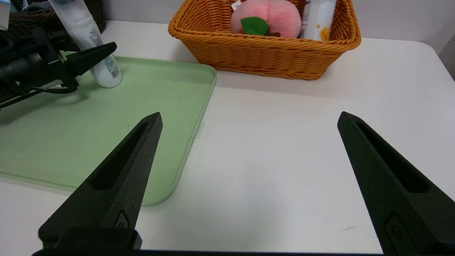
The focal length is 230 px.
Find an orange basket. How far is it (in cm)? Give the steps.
Position in the image: (271, 56)
Edge pixels: (180, 39), (360, 39)
Apparent size = 360 − 180 = 180 px
Physical size ≈ 26.2 cm
Distance from the camera = focal length × physical size ÷ apparent size = 230 × 26.2 ÷ 180 = 33.5 cm
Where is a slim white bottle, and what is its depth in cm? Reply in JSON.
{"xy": [68, 15], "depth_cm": 29.8}
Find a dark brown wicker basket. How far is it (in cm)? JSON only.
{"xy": [24, 21], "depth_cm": 39.7}
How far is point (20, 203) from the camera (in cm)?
26.9
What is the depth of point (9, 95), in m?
0.30
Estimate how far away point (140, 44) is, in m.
0.50
